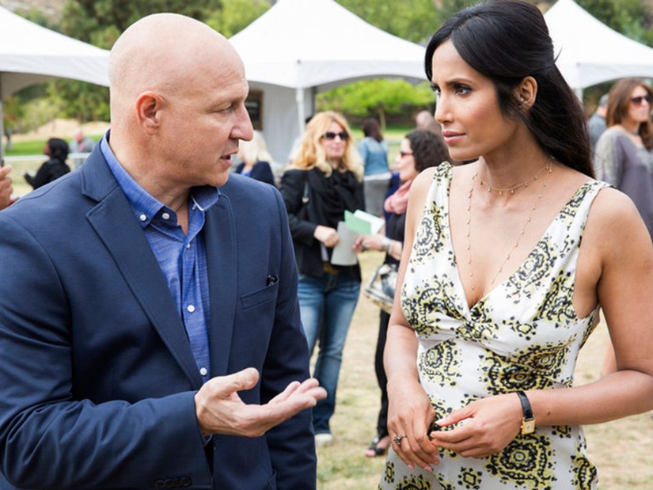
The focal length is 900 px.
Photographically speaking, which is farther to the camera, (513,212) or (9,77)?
(9,77)

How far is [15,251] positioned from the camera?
1748 millimetres

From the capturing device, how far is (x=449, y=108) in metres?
2.22

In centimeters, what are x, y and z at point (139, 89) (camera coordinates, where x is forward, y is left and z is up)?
(181, 37, 31)

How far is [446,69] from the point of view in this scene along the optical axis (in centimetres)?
224

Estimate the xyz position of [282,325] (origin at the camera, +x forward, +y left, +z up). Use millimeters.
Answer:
(2207, 106, -197)

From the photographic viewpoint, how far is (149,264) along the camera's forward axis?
1835 mm

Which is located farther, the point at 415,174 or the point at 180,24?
the point at 415,174

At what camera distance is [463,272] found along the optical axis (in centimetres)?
231

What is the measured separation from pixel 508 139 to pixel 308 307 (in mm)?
3507

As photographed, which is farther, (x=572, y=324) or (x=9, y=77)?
(x=9, y=77)

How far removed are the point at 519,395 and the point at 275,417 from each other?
0.71 meters

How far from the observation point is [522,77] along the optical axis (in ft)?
7.22

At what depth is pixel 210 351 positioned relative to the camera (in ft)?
6.27

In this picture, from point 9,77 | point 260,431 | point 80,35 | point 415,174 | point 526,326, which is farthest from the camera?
point 80,35

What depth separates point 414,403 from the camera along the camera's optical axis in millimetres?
2249

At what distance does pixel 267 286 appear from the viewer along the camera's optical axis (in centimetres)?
205

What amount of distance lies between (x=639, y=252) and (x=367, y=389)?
5100 millimetres

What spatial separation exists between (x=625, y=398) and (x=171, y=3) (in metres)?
47.7

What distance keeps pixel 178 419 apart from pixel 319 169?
4.19m

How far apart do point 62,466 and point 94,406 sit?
12cm

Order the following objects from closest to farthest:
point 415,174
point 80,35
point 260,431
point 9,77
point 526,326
point 260,431, point 526,326, point 415,174, point 9,77, point 80,35

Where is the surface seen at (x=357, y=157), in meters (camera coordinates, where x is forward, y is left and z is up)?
(6.06, -0.21, 0.59)
